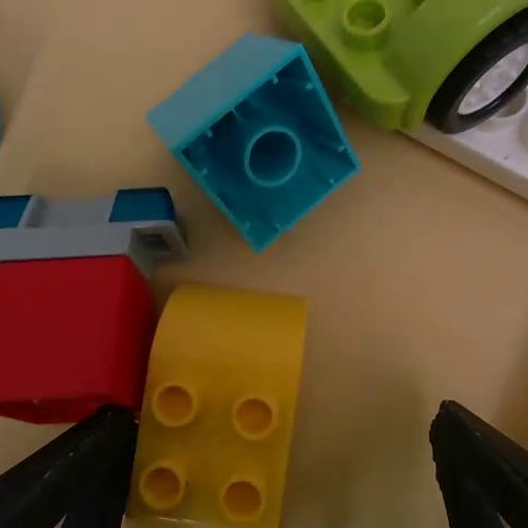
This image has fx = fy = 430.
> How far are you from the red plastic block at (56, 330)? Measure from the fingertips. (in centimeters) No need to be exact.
I'd put it at 5 centimetres.
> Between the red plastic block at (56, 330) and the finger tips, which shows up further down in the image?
In the image, the finger tips appear further down.
